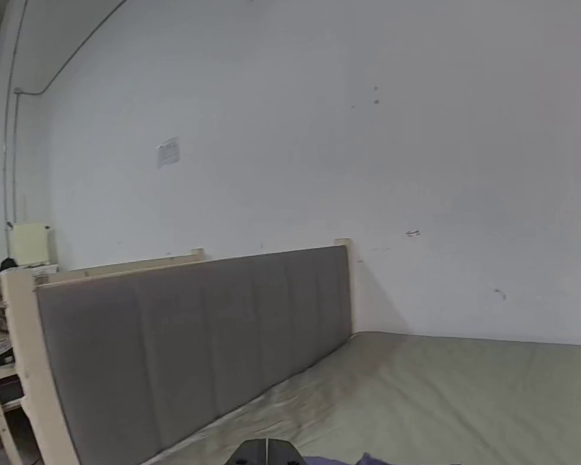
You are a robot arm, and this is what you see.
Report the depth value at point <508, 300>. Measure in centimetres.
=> Approx. 105.4 centimetres
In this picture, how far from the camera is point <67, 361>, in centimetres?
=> Approx. 40.8 centimetres
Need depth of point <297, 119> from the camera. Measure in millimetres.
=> Approx. 1515 millimetres
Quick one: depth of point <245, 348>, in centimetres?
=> Approx. 75.1 centimetres
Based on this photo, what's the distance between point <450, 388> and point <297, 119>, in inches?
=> Approx. 49.3 inches
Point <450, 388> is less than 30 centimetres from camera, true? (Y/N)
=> N
